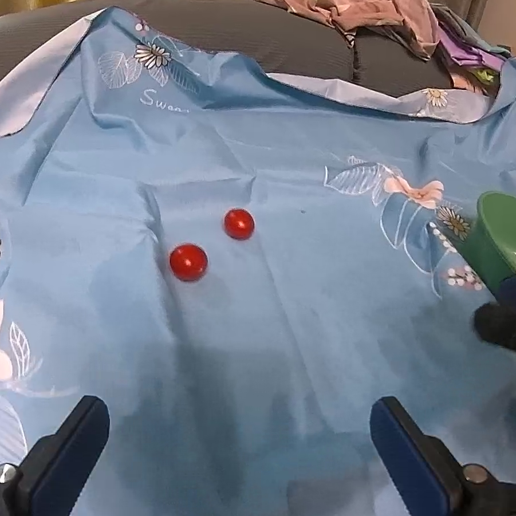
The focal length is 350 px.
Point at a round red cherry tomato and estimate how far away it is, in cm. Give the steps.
Position in the image: (186, 259)
Endpoints: (169, 262), (207, 262)
Apparent span = 207 - 169 = 38 px
True span ≈ 2.9 cm
Distance from the camera = focal length · true span / apparent span = 350 · 2.9 / 38 = 26.7 cm
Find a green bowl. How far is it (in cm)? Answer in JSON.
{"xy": [511, 239], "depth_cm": 34.5}
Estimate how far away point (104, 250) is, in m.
0.250
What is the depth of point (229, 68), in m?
0.464
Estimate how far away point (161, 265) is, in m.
0.244
